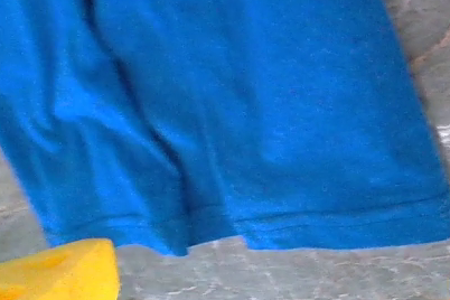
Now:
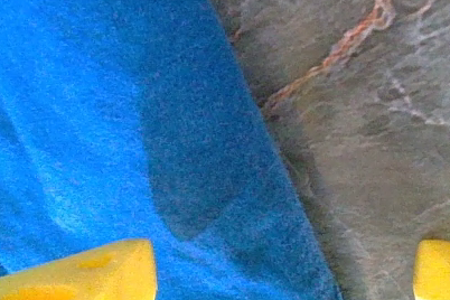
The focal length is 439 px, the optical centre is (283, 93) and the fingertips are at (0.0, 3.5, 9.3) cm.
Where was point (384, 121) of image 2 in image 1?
out of view
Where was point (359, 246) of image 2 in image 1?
out of view
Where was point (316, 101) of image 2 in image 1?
[437, 63]
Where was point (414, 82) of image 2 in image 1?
out of view
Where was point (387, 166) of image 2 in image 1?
out of view
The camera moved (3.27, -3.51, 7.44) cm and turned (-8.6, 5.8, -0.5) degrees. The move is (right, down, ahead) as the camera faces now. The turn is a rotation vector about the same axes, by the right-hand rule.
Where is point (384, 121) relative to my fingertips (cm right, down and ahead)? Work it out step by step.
Match in image 1: out of view, so can't triangulate
Depth by eye ≈ 7.9 cm
Right of the camera = (x - centre x) * depth / focal length = (384 - 283) * 7.9 / 439 = 1.8 cm
Down from the camera = (y - centre y) * depth / focal length = (121 - 93) * 7.9 / 439 = 0.5 cm
Offset = (right, down, depth) - fingertips = (1.8, 0.5, 7.9) - (0.0, 3.5, 9.3) = (1.8, -3.0, -1.4) cm
If I closed now, would that point be between the fingertips? no
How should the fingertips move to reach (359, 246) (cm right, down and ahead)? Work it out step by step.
Match in image 1: out of view, so can't triangulate
Depth by eye ≈ 9.5 cm
Right of the camera = (x - centre x) * depth / focal length = (359 - 283) * 9.5 / 439 = 1.6 cm
Down from the camera = (y - centre y) * depth / focal length = (246 - 93) * 9.5 / 439 = 3.3 cm
Offset = (right, down, depth) - fingertips = (1.6, 3.3, 9.5) - (0.0, 3.5, 9.3) = (1.6, -0.2, 0.2) cm
If I closed now, would that point be between the fingertips? yes
